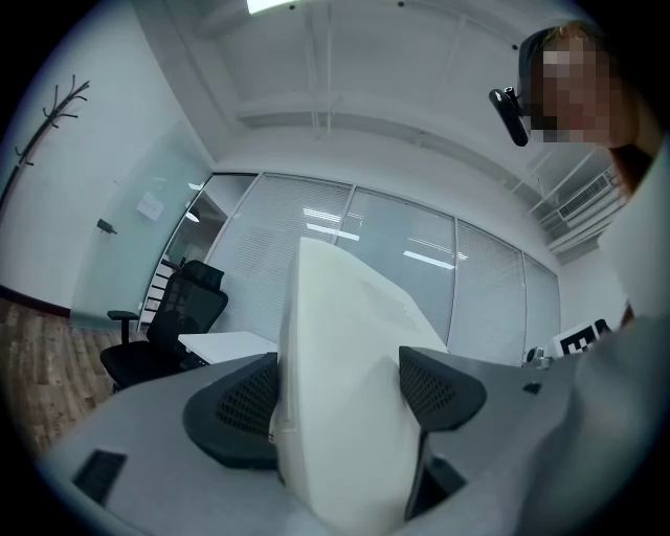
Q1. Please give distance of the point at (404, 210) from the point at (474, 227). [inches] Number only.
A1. 29.0

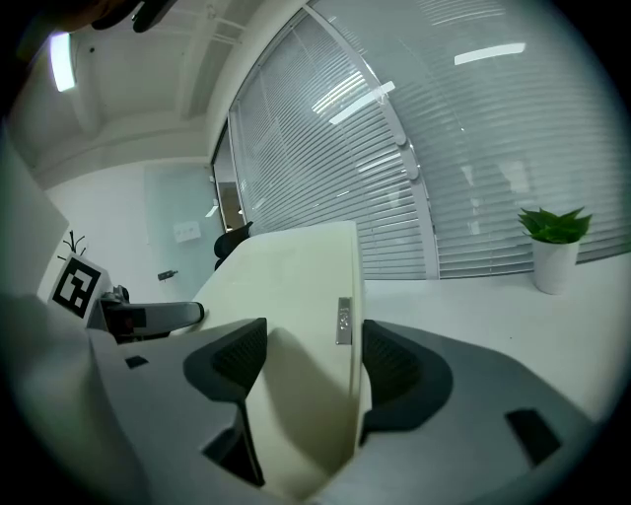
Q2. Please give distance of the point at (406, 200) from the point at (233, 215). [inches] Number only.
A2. 73.6

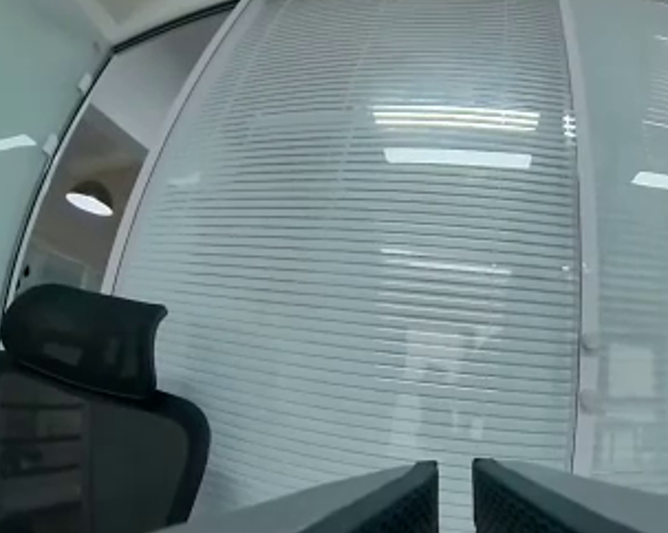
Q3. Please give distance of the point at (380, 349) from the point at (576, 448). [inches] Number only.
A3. 14.2

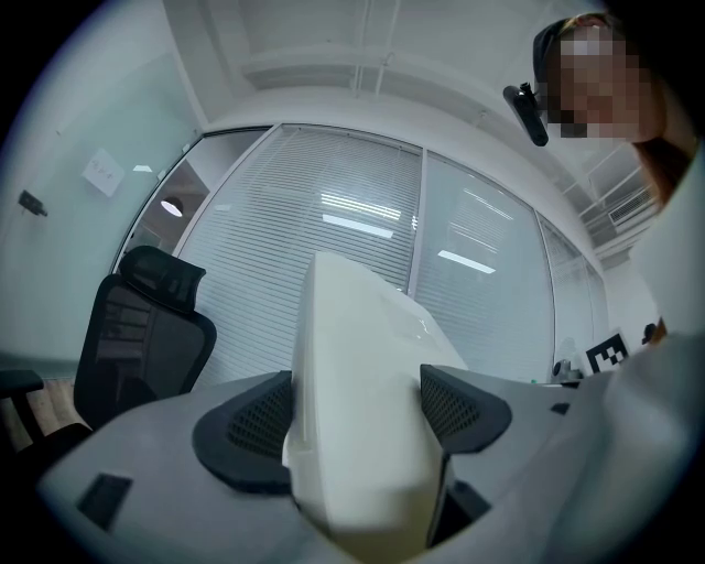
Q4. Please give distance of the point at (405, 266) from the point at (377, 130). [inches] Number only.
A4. 38.0

